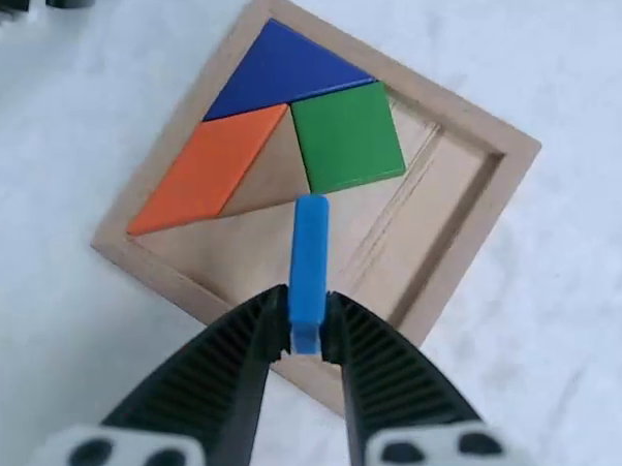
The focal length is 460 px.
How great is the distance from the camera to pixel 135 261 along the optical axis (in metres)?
0.187

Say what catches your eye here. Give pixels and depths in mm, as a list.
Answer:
- orange parallelogram (212, 176): 183 mm
- square wooden tray (435, 99): 183 mm
- dark blue triangle (284, 71): 184 mm
- green square (345, 140): 179 mm

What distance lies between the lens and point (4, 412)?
18.4 cm

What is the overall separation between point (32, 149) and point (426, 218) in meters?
0.164

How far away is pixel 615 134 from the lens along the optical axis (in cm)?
18.1

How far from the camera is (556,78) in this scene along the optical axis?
18.5 centimetres

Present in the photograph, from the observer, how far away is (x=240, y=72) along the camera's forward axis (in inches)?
7.34

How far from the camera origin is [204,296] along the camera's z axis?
0.602 feet

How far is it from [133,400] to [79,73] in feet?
0.529

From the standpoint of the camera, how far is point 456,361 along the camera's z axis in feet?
0.573

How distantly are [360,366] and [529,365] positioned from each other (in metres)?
0.105

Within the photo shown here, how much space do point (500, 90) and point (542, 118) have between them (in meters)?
0.020

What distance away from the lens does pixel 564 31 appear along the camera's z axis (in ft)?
0.614

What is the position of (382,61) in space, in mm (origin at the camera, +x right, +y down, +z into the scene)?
(28, -68, 184)

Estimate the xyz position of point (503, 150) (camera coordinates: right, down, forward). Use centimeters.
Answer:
(7.5, -3.2, 18.1)
